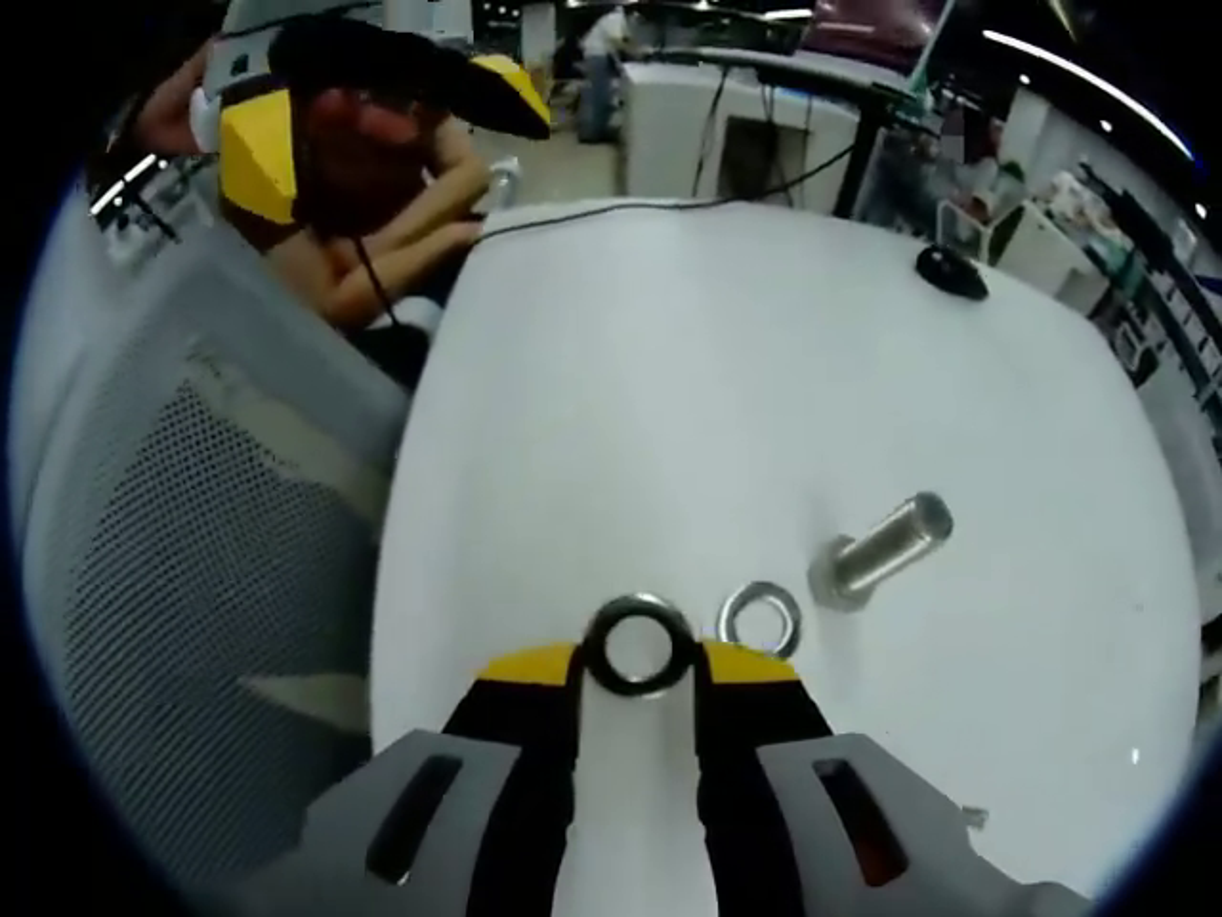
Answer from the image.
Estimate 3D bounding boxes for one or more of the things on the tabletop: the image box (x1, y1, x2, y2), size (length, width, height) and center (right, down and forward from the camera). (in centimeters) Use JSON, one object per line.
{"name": "silver metal bolt", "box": [808, 493, 953, 611], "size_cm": [2.6, 2.2, 6.7], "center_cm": [9.3, 3.6, 12.1]}

